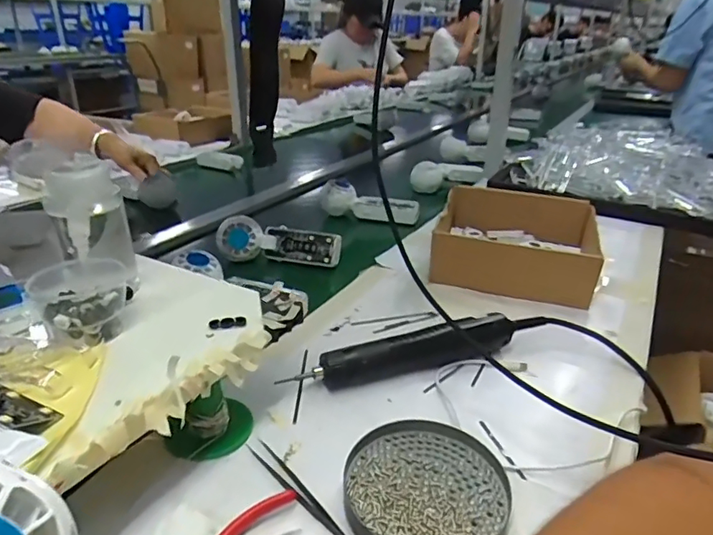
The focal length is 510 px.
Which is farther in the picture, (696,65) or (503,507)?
(696,65)

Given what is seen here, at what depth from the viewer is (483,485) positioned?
0.367 metres

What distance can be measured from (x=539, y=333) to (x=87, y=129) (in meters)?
0.962

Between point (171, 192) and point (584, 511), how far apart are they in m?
0.856

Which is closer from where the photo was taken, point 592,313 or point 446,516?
point 446,516

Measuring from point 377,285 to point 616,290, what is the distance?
0.305 meters

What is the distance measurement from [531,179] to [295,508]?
2.836ft

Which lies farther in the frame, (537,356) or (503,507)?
(537,356)

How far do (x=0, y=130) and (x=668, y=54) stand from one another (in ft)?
6.845

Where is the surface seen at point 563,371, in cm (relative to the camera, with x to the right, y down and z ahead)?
(20.7, 10.4, 51.2)

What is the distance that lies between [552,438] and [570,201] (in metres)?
0.447

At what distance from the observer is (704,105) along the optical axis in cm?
184.8

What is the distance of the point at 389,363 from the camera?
18.81 inches

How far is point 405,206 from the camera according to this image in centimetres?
88.5

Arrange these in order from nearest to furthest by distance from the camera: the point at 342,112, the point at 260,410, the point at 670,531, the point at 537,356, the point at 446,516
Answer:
the point at 670,531 < the point at 446,516 < the point at 260,410 < the point at 537,356 < the point at 342,112

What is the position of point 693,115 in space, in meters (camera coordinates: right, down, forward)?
(1.212, -0.545, 1.843)

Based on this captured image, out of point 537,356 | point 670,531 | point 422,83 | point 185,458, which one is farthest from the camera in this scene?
point 422,83

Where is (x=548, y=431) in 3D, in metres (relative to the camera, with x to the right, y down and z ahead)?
(0.162, 0.139, 0.434)

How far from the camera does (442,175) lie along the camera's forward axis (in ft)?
3.455

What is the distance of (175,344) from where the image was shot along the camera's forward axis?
379mm

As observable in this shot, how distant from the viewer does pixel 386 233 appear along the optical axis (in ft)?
2.978

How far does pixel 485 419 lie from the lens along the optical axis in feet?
1.458

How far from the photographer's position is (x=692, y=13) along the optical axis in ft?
6.266
